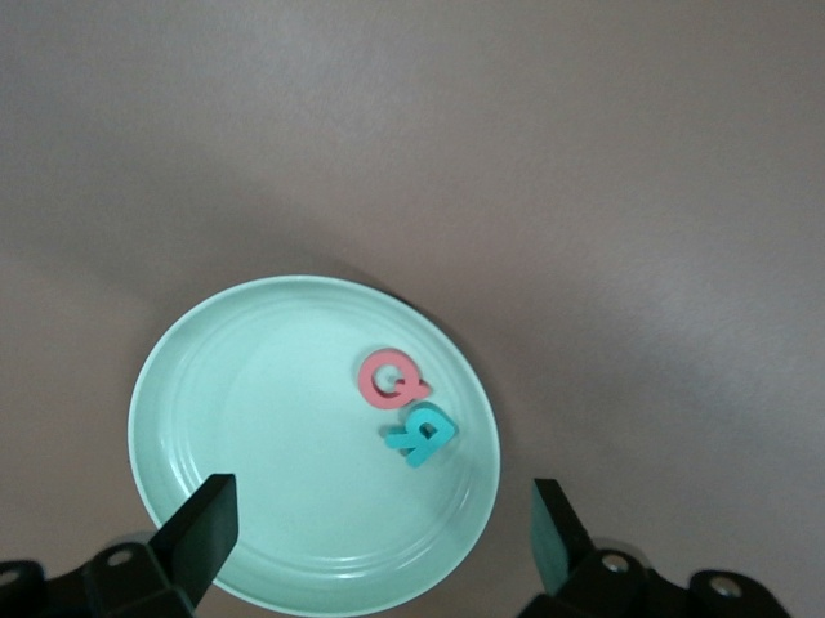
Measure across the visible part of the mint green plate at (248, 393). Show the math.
Actual span ≈ 19.6 cm
Edges: (185, 314), (446, 574)
Span in pixels = sqrt((446 - 185)^2 + (574 - 314)^2) = 368 px
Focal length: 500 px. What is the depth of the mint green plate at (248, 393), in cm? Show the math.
Depth = focal length * actual span / span in pixels = 500 * 19.6 / 368 = 26.6 cm
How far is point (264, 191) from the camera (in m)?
0.258
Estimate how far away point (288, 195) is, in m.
0.258
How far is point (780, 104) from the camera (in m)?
0.238
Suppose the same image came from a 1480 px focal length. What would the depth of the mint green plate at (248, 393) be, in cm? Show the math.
Depth = focal length * actual span / span in pixels = 1480 * 19.6 / 368 = 78.8 cm
